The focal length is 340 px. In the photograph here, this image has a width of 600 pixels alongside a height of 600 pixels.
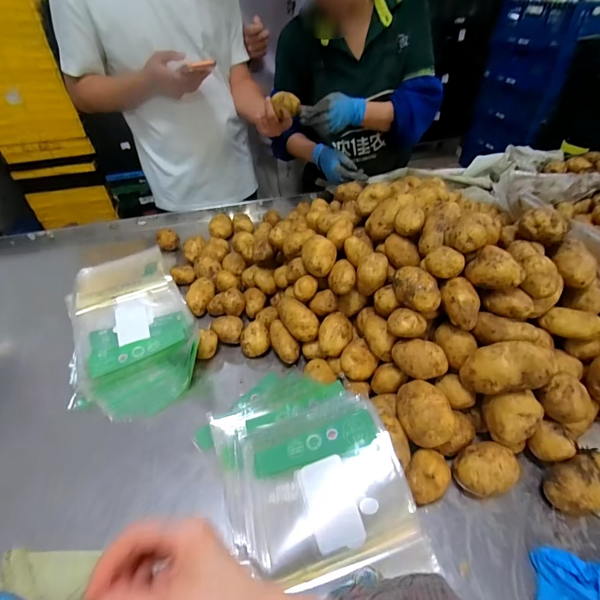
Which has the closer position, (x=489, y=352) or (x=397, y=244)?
(x=489, y=352)

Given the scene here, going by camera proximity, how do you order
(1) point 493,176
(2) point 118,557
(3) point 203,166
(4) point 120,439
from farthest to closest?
(1) point 493,176
(3) point 203,166
(4) point 120,439
(2) point 118,557

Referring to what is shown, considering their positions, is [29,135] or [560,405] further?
[29,135]

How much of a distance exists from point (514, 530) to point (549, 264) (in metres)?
0.385

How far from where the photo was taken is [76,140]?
1.756 meters

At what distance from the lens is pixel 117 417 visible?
2.016 ft

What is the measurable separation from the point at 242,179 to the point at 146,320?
68.9 centimetres

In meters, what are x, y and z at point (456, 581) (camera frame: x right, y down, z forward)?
(0.197, 0.353, 0.430)

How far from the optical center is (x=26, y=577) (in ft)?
1.370

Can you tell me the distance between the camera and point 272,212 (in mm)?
1021

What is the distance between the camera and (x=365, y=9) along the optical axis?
89.6 cm

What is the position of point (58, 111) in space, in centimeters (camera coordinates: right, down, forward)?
(-119.1, -92.9, 168.9)

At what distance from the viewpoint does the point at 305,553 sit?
16.50 inches

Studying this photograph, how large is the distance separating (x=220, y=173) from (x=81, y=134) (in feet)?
3.875

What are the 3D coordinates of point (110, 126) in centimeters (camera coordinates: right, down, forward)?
(-97.7, -89.6, 176.5)

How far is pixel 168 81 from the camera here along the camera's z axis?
87.1cm

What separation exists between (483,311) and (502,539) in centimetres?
32.2

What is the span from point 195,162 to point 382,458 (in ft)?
3.182

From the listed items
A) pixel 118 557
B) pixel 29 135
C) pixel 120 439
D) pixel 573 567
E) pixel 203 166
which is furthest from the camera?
pixel 29 135

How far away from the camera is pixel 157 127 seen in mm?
1008

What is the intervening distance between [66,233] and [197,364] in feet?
2.219

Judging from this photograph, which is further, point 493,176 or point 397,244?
point 493,176

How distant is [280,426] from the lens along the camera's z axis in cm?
54.7
